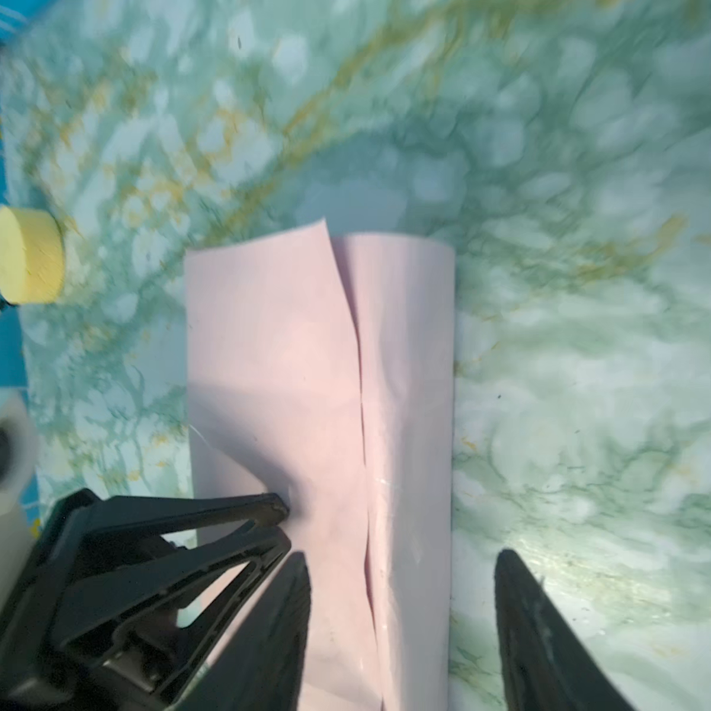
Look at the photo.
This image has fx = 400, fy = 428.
<question>Can you tell me the distance from the gripper's fingers to the pink paper @ (318, 319)? Reply in plain English.</question>
<answer>0.096 m away.</answer>
